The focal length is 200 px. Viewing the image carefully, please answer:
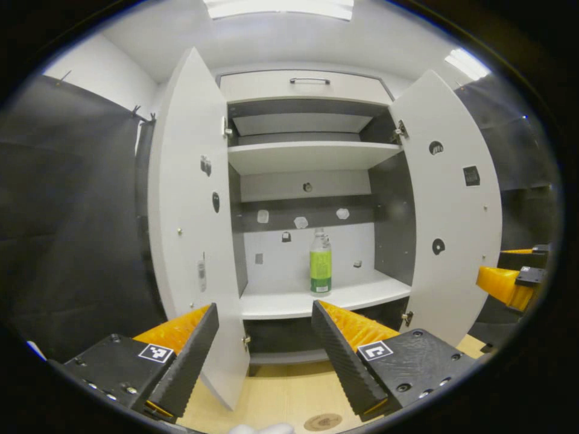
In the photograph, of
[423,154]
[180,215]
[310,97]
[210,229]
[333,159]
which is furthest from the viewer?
[333,159]

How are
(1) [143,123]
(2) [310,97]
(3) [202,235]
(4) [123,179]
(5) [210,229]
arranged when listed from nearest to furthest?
(3) [202,235], (5) [210,229], (2) [310,97], (4) [123,179], (1) [143,123]

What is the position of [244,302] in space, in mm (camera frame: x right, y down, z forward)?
(-115, 261, 461)

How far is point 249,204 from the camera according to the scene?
0.649 m

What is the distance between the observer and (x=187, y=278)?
0.175 m

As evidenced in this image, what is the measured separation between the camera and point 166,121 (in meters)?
0.142

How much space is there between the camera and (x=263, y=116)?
50.2 cm

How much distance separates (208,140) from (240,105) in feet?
0.783

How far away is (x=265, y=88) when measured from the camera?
399mm

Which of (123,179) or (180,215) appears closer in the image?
(180,215)

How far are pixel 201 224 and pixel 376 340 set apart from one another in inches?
9.28

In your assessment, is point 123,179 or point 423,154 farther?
point 123,179

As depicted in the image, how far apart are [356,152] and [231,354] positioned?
61.2cm

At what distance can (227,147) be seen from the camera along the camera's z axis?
0.417m

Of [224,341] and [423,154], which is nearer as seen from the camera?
[224,341]

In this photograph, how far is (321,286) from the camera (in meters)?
0.497

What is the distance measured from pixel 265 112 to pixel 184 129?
366mm

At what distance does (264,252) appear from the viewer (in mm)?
651

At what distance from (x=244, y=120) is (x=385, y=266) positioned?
715 mm

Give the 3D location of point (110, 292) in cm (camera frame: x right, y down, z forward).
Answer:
(-78.4, 38.7, 51.1)

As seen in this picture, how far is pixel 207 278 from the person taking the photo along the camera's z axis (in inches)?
9.11

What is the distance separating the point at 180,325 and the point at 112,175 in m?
0.977

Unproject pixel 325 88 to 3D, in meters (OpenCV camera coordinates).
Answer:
(0.112, -0.393, 0.410)
